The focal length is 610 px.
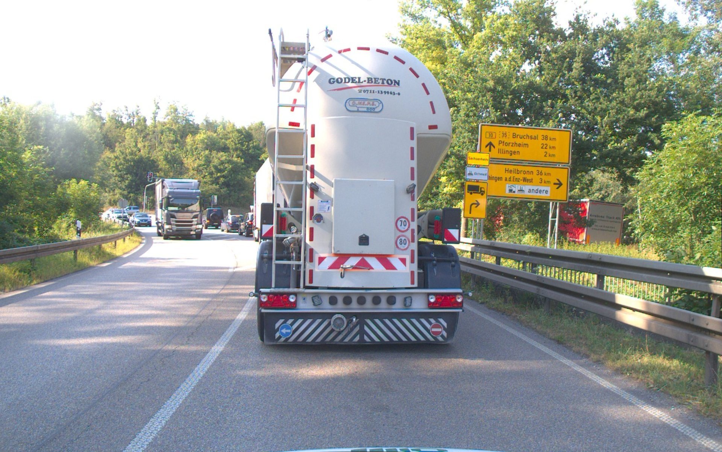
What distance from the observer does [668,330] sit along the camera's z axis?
20.6ft

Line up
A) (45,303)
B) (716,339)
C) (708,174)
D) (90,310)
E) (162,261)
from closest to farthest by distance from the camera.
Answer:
(716,339) < (90,310) < (45,303) < (708,174) < (162,261)

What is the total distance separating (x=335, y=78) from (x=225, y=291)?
22.1ft

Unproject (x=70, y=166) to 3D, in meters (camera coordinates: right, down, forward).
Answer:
(-22.19, -3.98, 45.49)

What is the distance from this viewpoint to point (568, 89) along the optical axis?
25.3 meters

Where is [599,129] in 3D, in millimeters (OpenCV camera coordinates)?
(9082, -3433, 23709)

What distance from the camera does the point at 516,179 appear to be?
17767 millimetres

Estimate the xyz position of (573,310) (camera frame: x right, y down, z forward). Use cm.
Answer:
(324, 132, 953)

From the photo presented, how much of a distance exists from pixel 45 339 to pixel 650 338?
778cm

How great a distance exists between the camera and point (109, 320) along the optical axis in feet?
30.2

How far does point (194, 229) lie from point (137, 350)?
34.0 m

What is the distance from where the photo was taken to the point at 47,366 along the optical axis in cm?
628

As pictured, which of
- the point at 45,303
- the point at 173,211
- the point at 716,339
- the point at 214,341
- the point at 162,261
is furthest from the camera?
the point at 173,211

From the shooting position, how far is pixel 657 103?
2436 centimetres

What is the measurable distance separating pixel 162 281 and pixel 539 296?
30.0 feet

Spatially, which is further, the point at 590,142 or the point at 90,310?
the point at 590,142

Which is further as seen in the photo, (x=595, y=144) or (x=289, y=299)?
(x=595, y=144)

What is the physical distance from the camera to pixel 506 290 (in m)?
12.1

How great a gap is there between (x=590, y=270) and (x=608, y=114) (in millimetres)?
16314

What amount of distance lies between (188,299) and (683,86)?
75.2ft

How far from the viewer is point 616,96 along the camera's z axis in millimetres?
23985

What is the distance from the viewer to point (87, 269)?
1841 cm

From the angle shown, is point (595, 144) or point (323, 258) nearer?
point (323, 258)
